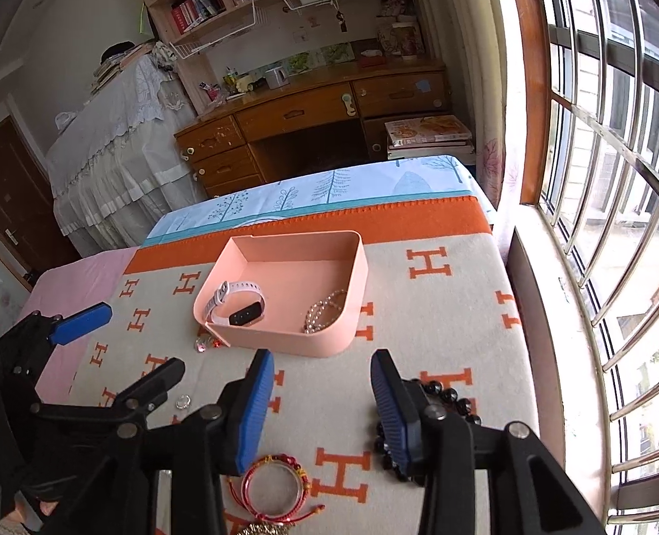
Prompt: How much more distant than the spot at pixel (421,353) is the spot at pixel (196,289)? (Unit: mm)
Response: By about 150mm.

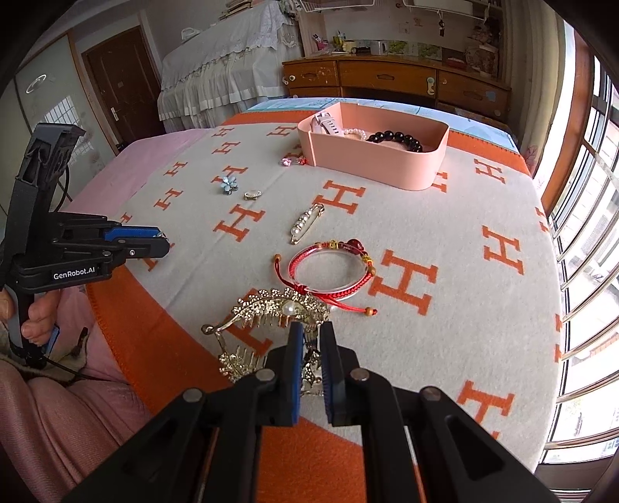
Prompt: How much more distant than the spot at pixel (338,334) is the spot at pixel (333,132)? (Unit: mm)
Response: By about 86mm.

